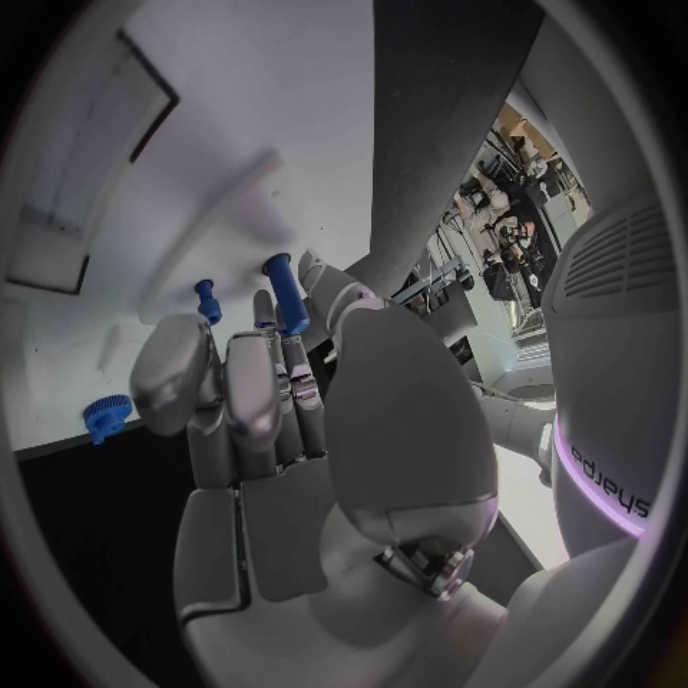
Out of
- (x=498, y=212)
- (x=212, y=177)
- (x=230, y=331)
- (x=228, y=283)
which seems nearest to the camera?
(x=212, y=177)

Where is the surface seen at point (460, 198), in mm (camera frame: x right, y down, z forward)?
(1366, -1299, 1671)

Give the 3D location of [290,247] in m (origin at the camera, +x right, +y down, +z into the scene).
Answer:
(-0.035, -0.056, 0.131)

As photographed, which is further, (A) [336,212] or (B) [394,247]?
(B) [394,247]

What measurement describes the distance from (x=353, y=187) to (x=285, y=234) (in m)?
0.052

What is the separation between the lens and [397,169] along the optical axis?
123 millimetres

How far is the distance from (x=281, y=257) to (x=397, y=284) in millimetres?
431

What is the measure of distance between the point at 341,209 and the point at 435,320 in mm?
1312

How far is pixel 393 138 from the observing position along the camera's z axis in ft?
0.307

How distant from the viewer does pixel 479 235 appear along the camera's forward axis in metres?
2.009

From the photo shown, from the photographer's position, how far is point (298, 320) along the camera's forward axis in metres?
0.119

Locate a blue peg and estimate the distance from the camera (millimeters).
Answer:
(285, 294), 119 millimeters

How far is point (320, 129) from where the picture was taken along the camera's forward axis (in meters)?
0.068

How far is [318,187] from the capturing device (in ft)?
0.327

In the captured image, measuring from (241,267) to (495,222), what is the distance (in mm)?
2772

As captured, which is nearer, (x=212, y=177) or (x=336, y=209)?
(x=212, y=177)

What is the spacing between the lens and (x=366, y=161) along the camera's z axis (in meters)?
0.099

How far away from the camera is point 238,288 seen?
5.12 inches
